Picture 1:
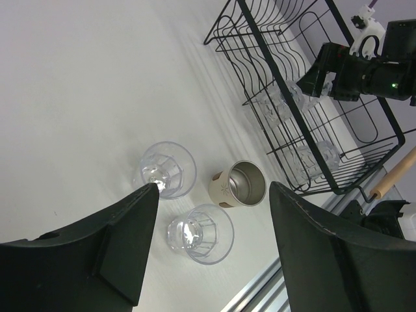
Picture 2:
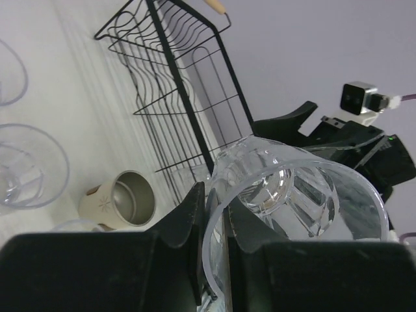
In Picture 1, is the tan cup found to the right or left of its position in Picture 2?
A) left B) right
B
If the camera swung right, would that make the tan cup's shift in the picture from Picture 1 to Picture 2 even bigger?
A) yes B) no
A
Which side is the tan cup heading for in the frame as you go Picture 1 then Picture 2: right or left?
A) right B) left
B
